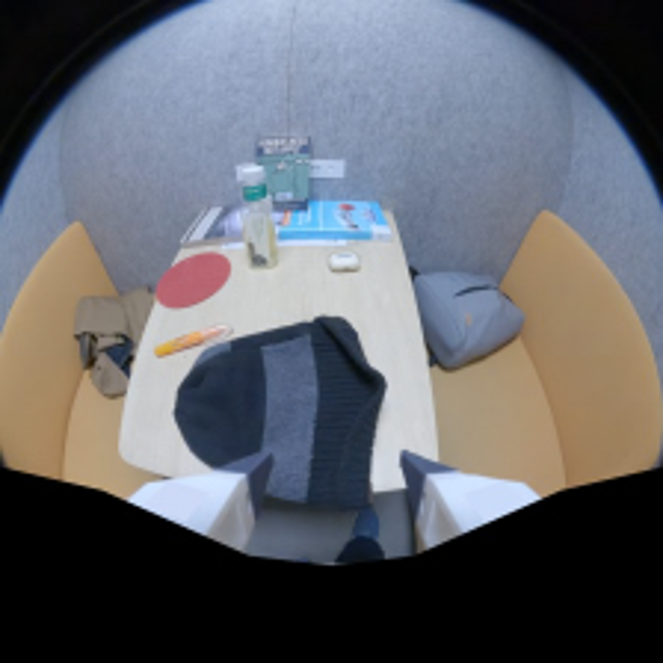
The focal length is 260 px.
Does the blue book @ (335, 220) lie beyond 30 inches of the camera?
no
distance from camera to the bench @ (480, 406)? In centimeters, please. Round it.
61 centimeters
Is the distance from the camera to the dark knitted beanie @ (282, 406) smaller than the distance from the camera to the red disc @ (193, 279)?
yes
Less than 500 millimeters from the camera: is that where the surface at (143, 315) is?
no
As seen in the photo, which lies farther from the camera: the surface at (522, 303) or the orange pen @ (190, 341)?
the surface at (522, 303)
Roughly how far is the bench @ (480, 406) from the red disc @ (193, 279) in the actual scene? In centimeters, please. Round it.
77 centimeters
